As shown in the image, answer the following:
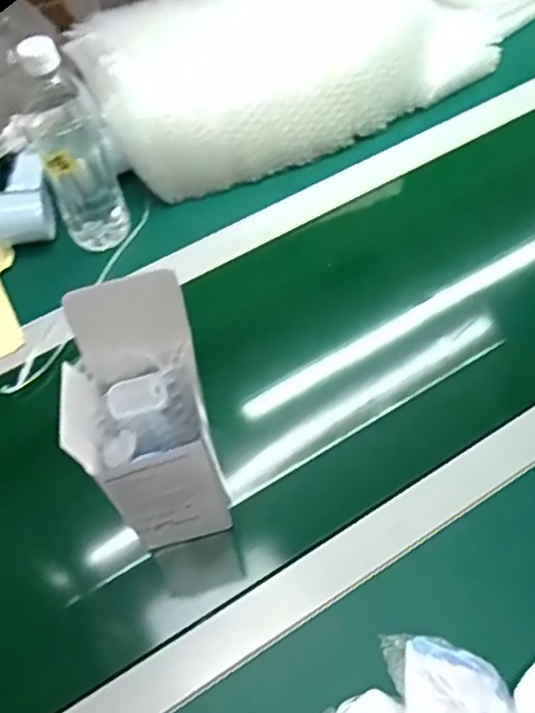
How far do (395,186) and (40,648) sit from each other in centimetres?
92.2

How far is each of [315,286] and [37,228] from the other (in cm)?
58.3

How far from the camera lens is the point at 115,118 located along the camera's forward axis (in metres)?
0.679

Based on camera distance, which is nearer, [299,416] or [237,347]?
[299,416]

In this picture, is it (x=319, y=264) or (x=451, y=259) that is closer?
(x=451, y=259)

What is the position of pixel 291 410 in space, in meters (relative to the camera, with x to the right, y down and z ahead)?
(0.039, 0.088, 1.084)

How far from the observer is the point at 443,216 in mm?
1000

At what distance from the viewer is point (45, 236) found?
0.713 meters

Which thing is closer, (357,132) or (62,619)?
(357,132)

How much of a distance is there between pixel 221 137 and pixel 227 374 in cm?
62.2

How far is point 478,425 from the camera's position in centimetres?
82.1

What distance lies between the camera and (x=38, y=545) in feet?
3.655

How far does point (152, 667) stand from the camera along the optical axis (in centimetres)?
58.5

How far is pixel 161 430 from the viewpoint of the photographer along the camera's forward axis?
0.449 meters

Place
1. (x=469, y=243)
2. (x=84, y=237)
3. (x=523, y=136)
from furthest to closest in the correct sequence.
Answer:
(x=469, y=243)
(x=523, y=136)
(x=84, y=237)

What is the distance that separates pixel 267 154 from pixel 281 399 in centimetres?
44.5

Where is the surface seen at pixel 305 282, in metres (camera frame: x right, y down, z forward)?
(0.069, -0.132, 1.191)

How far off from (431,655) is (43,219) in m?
0.557

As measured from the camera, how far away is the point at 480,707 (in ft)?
1.478

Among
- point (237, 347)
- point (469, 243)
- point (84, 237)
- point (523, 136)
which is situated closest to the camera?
point (84, 237)

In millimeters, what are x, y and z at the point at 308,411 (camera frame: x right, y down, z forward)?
(68, 90, 1088)

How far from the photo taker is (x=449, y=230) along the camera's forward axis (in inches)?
39.73

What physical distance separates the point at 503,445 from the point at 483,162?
39.9 cm
